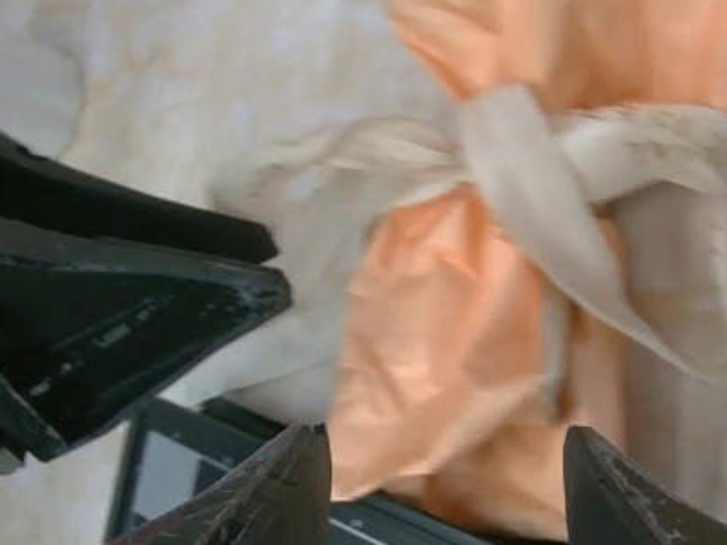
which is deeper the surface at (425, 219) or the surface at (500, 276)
the surface at (425, 219)

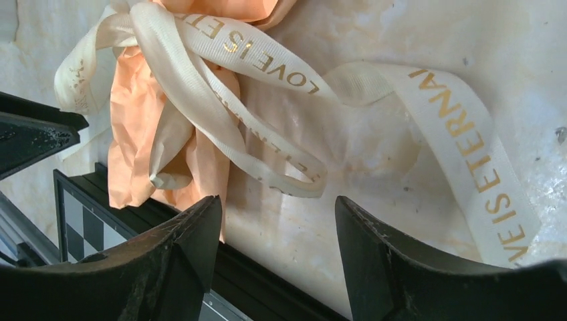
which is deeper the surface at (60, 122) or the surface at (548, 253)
the surface at (60, 122)

